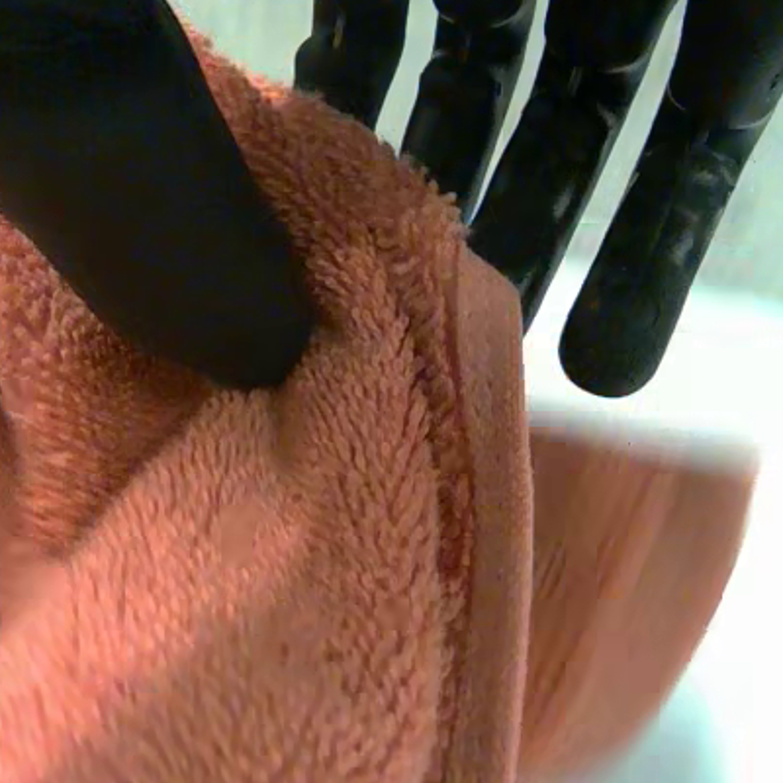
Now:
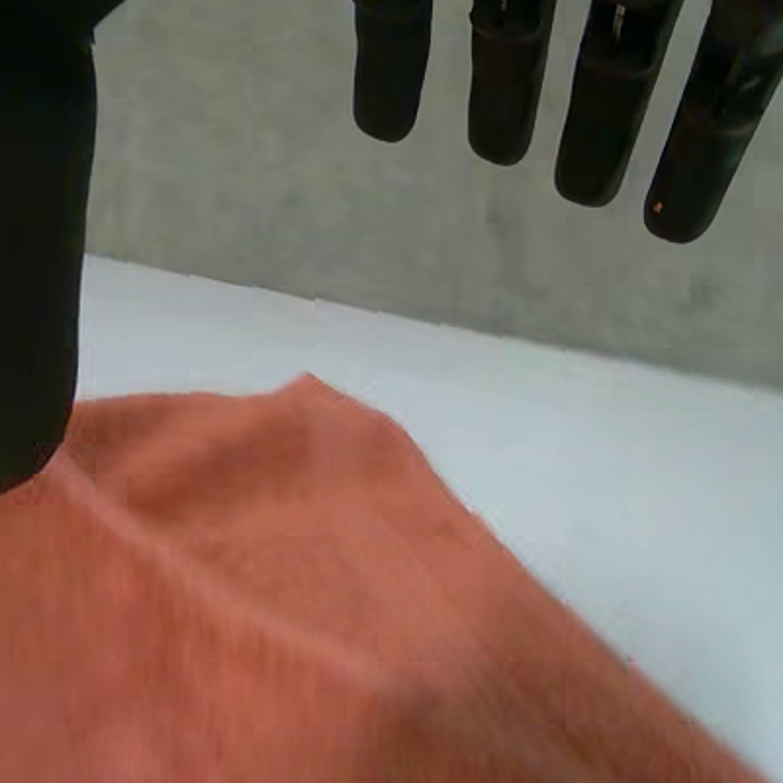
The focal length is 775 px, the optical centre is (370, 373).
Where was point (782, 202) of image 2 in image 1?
out of view
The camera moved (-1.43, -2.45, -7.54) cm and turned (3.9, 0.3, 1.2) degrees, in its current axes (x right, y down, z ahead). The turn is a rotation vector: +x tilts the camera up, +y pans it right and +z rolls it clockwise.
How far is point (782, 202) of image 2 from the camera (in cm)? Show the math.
Same point in image 1: out of view, so can't triangulate
Estimated depth ≈ 61.9 cm
